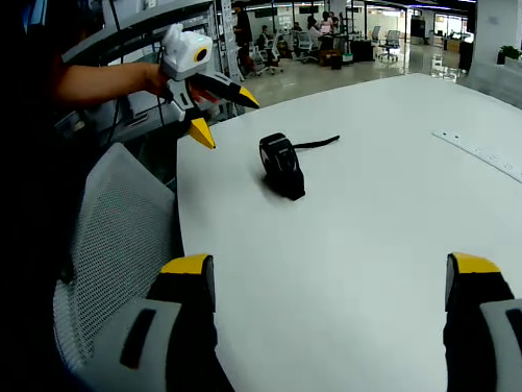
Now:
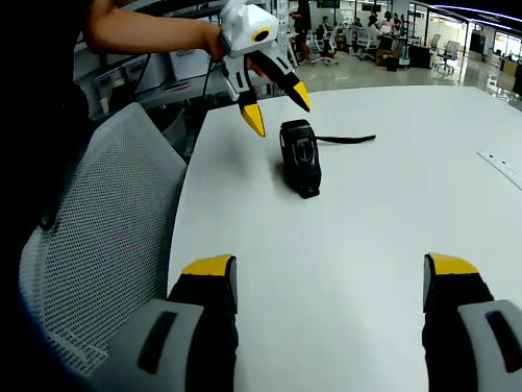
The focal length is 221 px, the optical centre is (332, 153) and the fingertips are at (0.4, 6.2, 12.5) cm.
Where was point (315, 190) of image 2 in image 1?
[301, 191]
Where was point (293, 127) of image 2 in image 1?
[272, 141]
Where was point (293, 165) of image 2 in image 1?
[277, 173]
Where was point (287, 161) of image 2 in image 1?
[270, 171]
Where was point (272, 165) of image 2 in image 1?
[255, 177]
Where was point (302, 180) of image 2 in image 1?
[287, 185]
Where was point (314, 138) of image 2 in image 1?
[291, 147]
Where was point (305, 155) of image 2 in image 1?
[289, 163]
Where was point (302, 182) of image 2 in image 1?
[287, 187]
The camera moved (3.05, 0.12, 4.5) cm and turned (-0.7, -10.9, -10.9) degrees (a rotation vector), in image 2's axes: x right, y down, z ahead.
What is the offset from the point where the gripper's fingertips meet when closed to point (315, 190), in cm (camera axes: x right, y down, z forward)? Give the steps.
Same point in image 1: (301, 191)
Lens distortion: small
With the camera's turn undone = (301, 191) rotated by (0.7, 10.9, 10.9) degrees = (337, 185)
Shift in x = 337 − 315 = 22 px
Pixels from centre = 337 − 332 = 5 px
Depth = (focal length × move right − pixels from centre × move ahead) / shift = (221 × 3.05 − 5 × 4.5) / 22 = (674.05 − 22.5) / 22 = 651.55 / 22 = 29.6 cm
Right of the camera = (x − centre x) × depth / focal length = (315 − 332) × 29.6 / 221 = -2.3 cm
Down from the camera = (y − centre y) × depth / focal length = (190 − 153) × 29.6 / 221 = 5.0 cm
From the fingertips = (right, down, depth) − fingertips = (-2.3, 5.0, 29.6) − (0.4, 6.2, 12.5) = (-2.7, -1.2, 17.1) cm
Is that point where the fingertips would close? no
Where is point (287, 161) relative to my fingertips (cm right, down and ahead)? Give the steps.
Same point in image 1: (270, 171)
Lens distortion: small
With the camera's turn undone = (270, 171) rotated by (0.7, 10.9, 10.9) degrees = (311, 160)
Shift in x = 311 − 287 = 24 px
Pixels from centre = 311 − 332 = -21 px
Depth = (focal length × move right − pixels from centre × move ahead) / shift = (221 × 3.05 − (-21) × 4.5) / 24 = (674.05 − (-94.5)) / 24 = 768.55 / 24 = 32.0 cm
Right of the camera = (x − centre x) × depth / focal length = (287 − 332) × 32.0 / 221 = -6.5 cm
Down from the camera = (y − centre y) × depth / focal length = (161 − 153) × 32.0 / 221 = 1.2 cm
From the fingertips = (right, down, depth) − fingertips = (-6.5, 1.2, 32.0) − (0.4, 6.2, 12.5) = (-6.9, -5.0, 19.5) cm
Is that point where the fingertips would close? no
